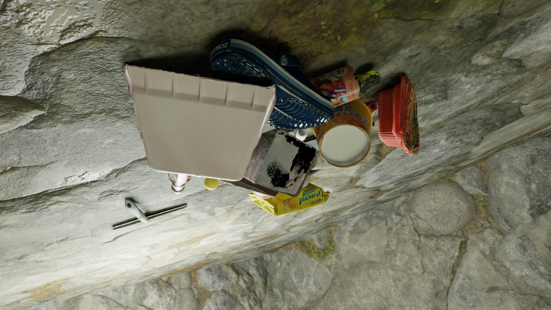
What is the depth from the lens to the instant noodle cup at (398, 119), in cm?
94.3
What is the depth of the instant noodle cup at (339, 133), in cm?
86.4
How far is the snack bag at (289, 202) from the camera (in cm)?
135.9
